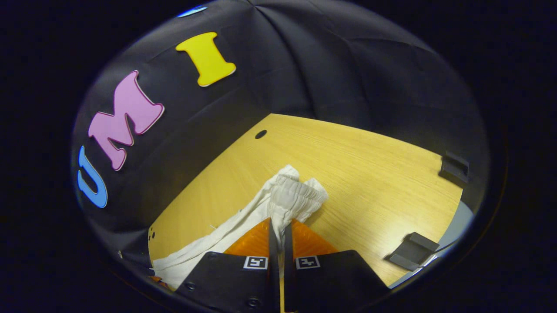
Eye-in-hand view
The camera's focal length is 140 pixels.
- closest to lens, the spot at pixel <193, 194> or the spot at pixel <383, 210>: spot at pixel <383, 210>
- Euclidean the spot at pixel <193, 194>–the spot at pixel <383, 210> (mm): 585
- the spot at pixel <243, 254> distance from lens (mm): 73
